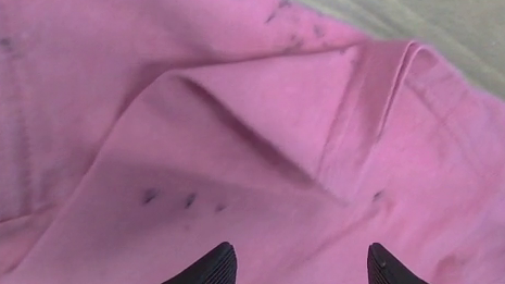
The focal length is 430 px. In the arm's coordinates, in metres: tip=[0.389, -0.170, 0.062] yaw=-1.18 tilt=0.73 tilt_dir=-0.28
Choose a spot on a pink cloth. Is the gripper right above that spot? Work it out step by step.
Pink cloth: at (163, 112)
Where the gripper would land: (251, 205)
Error right in the image ≈ -0.033 m
Error up in the image ≈ 0.044 m
Image right, in the arm's axes = (cos(yaw), sin(yaw)) = (cos(-1.18), sin(-1.18)) = (0.381, -0.925)
Image up, in the arm's axes = (-sin(yaw), cos(yaw)) = (0.925, 0.381)
Move = error right · image right + error up · image up = -0.033 · (0.381, -0.925) + 0.044 · (0.925, 0.381) = (0.028, 0.047) m
Target = tip + move = (0.389, -0.170) + (0.028, 0.047) = (0.417, -0.123) m
Distance to move = √(0.028² + 0.047²) = 0.055 m
Lined up (within 0.02 m)? 0.055 ≥ 0.02, so no
